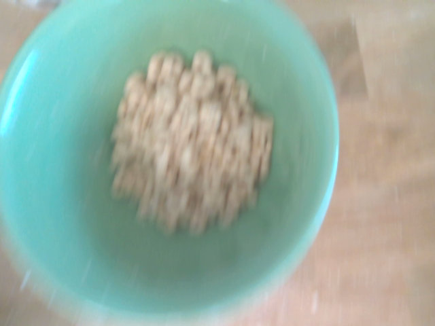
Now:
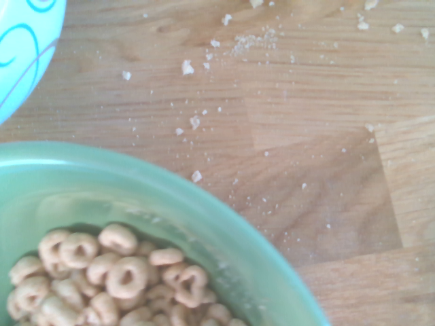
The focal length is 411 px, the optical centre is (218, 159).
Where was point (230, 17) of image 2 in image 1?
out of view
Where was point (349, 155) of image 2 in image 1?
[338, 35]
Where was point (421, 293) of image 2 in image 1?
[377, 119]
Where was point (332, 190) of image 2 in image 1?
[326, 55]
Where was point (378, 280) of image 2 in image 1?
[351, 110]
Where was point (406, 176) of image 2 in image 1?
[373, 49]
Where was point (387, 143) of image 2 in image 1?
[362, 29]
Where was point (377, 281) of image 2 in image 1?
[351, 111]
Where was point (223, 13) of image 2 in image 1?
out of view
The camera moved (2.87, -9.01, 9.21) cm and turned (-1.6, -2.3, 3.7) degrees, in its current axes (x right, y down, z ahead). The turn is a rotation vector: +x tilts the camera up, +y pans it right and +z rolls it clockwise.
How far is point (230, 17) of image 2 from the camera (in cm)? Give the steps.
Same point in image 1: out of view, so can't triangulate
Estimated depth ≈ 17.7 cm
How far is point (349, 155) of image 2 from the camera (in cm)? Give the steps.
Same point in image 1: (338, 35)
Lens distortion: small
Without the rotation = (338, 35) rotated by (1.6, 2.3, -3.7) degrees = (348, 13)
Parallax in y = 13 - 155 = -142 px
Pixels from centre = 13 - 159 = -146 px
Depth = (focal length × move down - pixels from centre × move ahead) / parallax = (411 × (-9.01) - (-146) × 9.21) / (-142) = (-3703.11 - (-1344.66)) / (-142) = -2358.45 / (-142) = 16.6 cm
